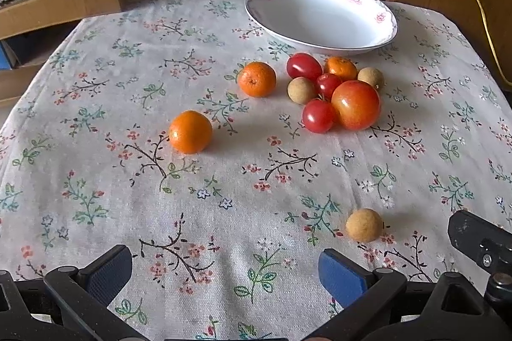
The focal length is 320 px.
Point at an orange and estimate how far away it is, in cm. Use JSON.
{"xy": [191, 131], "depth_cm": 24.1}
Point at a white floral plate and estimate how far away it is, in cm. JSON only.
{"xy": [327, 17], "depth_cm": 36.0}
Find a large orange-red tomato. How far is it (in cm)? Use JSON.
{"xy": [355, 100], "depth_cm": 24.0}
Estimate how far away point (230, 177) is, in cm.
24.7
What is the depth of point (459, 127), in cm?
25.9
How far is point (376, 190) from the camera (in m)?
0.233
